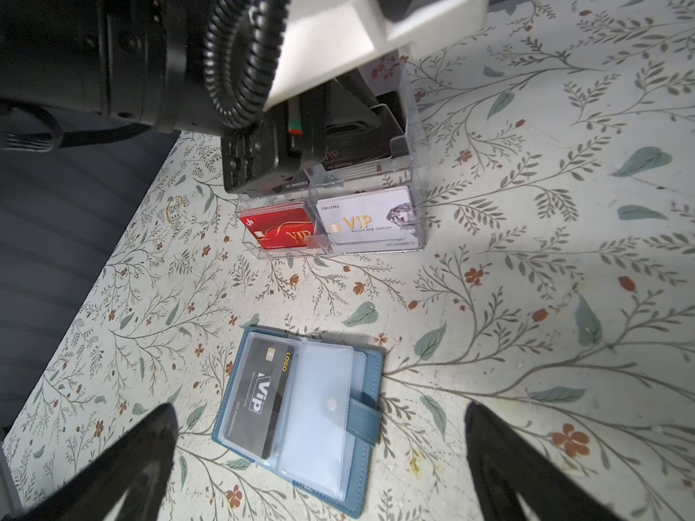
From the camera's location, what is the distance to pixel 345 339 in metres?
0.264

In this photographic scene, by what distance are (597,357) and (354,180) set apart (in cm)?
20.5

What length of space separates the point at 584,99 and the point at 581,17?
0.098m

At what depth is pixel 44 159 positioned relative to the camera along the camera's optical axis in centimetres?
47.4

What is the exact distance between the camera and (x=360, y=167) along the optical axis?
26.6 centimetres

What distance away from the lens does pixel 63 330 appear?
0.530 metres

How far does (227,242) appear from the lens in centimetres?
39.0

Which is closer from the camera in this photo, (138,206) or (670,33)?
(670,33)

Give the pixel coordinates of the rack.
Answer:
[412,149]

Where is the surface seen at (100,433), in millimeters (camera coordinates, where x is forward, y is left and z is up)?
(348, 314, -206)

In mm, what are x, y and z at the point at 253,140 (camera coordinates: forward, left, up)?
(140, 47, 55)

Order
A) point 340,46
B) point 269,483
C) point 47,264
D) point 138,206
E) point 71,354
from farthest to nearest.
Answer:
1. point 138,206
2. point 47,264
3. point 71,354
4. point 269,483
5. point 340,46

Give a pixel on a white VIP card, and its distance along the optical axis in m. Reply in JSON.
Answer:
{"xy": [367, 215], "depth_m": 0.263}

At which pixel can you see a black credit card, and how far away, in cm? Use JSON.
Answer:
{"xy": [259, 396], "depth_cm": 26.3}

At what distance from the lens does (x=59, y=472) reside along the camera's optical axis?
35.3 cm

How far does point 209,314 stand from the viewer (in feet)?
1.149

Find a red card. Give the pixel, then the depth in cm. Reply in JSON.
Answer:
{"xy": [282, 225], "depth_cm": 30.1}

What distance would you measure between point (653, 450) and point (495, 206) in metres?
0.164

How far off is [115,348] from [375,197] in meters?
0.434

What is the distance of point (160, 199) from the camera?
0.531m

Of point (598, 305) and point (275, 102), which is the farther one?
point (598, 305)

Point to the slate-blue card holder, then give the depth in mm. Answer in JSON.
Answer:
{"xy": [365, 396], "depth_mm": 231}
